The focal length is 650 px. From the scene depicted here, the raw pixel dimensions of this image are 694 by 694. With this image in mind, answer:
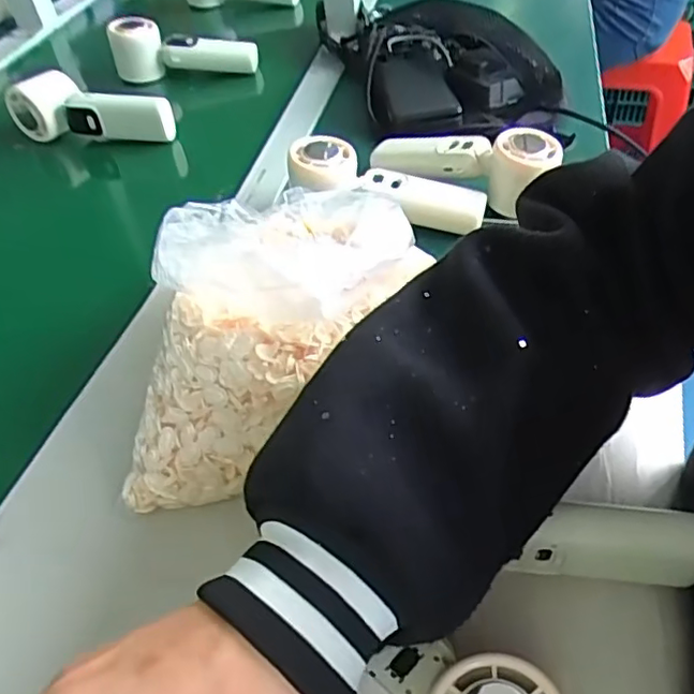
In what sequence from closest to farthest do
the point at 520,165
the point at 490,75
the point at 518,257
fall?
the point at 518,257 < the point at 520,165 < the point at 490,75

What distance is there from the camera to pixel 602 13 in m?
1.269

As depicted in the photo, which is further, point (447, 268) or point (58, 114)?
point (58, 114)

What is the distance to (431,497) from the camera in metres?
0.226

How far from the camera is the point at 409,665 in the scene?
265 mm

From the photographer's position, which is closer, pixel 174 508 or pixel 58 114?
pixel 174 508

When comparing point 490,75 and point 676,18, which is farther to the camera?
point 676,18

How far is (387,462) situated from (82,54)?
3.547 ft

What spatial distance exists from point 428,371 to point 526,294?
2.34 inches

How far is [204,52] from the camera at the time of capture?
0.792m

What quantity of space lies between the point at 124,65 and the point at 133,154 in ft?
0.558

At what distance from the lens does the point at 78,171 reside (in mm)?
749

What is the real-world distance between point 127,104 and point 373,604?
0.604m

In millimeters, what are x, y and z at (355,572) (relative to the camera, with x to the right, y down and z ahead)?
(3, 76, 215)

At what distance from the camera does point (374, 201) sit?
43.3cm

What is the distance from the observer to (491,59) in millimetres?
662

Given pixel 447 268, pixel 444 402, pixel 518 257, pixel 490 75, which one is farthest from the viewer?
pixel 490 75

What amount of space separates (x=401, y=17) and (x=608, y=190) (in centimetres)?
56.4

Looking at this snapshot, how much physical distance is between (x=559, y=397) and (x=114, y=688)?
7.33 inches

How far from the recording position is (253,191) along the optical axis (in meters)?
0.624

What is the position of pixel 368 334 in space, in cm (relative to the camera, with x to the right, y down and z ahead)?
(1.0, -0.5, 28.1)

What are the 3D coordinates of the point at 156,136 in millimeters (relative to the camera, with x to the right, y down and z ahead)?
(-197, -218, 706)

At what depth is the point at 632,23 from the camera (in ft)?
4.281
